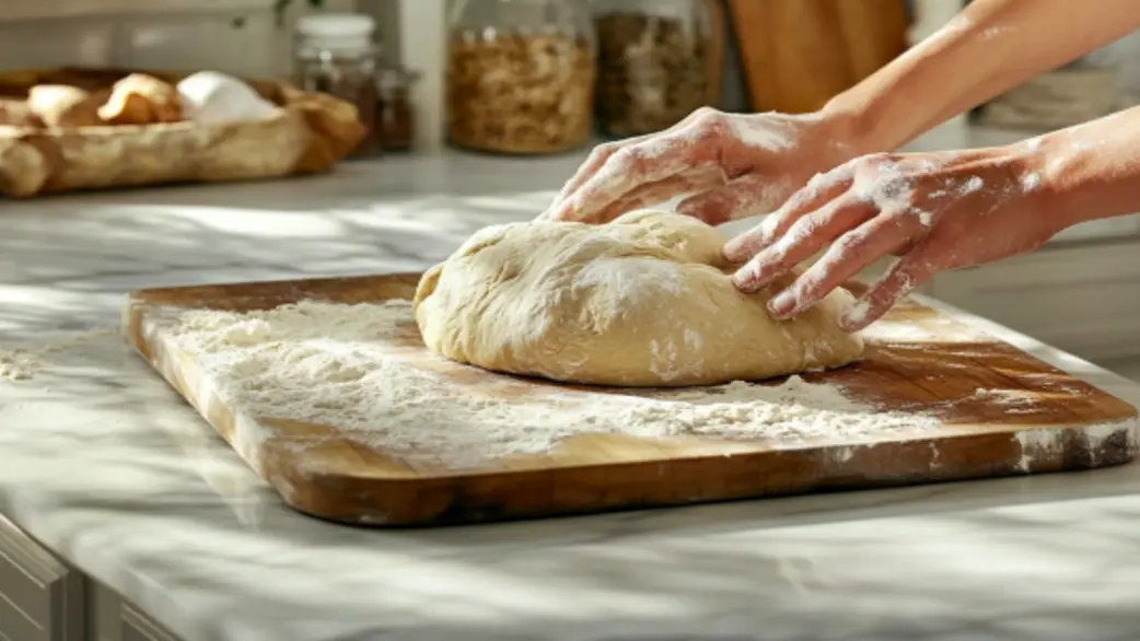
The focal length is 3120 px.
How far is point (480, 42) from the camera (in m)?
2.538
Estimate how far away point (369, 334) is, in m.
1.867
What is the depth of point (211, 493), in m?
1.681
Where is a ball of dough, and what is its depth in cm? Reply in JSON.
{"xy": [616, 310], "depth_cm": 179.2}
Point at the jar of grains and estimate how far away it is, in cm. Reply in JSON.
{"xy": [520, 46], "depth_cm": 252.8}
